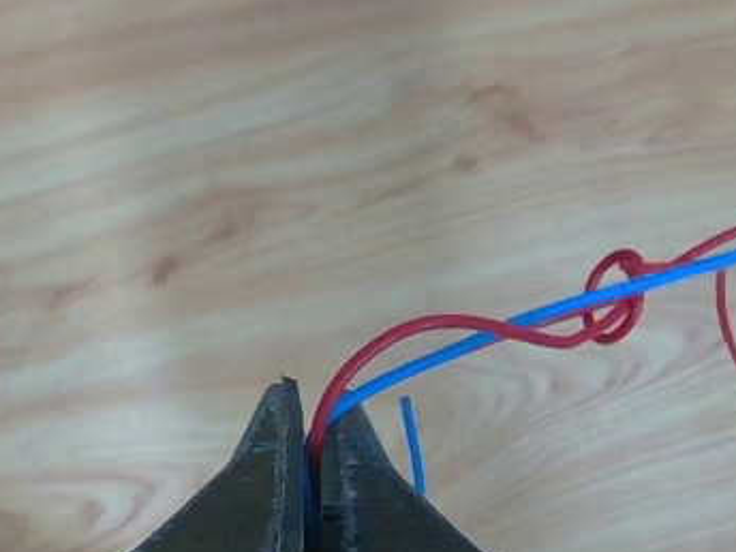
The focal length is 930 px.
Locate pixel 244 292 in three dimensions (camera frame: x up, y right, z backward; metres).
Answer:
(-0.005, -0.038, -0.278)

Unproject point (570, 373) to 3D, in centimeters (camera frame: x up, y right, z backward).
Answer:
(-3.0, 6.2, -29.1)

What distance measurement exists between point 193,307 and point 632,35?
156 millimetres

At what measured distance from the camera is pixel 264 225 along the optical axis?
0.278 metres

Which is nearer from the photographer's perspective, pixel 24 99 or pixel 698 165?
pixel 24 99

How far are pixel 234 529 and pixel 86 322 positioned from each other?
0.200 metres

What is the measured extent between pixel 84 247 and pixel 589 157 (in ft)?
0.509

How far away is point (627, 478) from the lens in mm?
294

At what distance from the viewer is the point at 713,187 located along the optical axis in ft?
0.957

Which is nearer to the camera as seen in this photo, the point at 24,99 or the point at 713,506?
the point at 24,99

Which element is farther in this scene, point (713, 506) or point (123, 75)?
point (713, 506)

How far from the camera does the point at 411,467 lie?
0.287 meters

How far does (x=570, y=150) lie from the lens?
28.6 cm

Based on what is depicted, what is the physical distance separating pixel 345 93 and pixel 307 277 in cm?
5.6

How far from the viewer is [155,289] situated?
0.276 meters

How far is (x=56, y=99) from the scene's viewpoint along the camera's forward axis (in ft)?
0.884

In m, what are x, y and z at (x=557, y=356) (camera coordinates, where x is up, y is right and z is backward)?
(-0.025, 0.058, -0.290)

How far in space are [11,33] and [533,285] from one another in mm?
173

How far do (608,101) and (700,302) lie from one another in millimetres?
69

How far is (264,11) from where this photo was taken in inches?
10.79

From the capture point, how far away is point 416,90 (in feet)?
0.919
